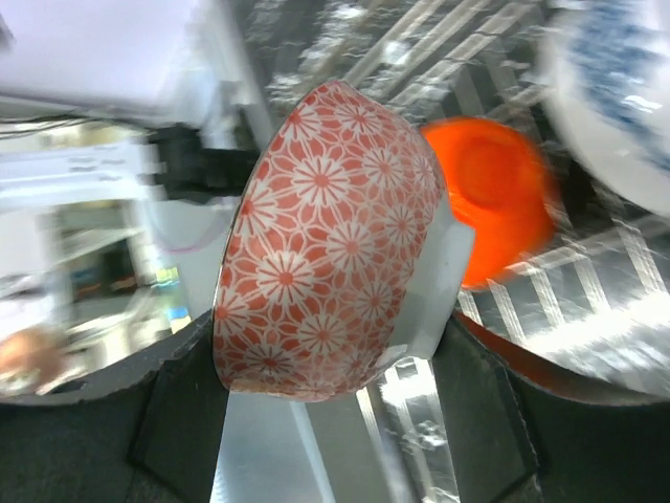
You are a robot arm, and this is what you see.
Of pixel (159,173) and the red-flowered bowl at pixel (326,241), the more remote from the camera is pixel (159,173).
The range offset of pixel (75,304) beyond pixel (120,105) is 140.9 centimeters.
Along the camera's viewing axis, pixel (70,218) is 219.7 centimeters out.
The extra depth of pixel (606,255) over pixel (489,348) is 17.6 centimeters.
Going straight from the red-flowered bowl at pixel (326,241) to pixel (489,348) covers 4.7 centimeters.
The range from the camera to pixel (206,49) is 65.4 centimeters.
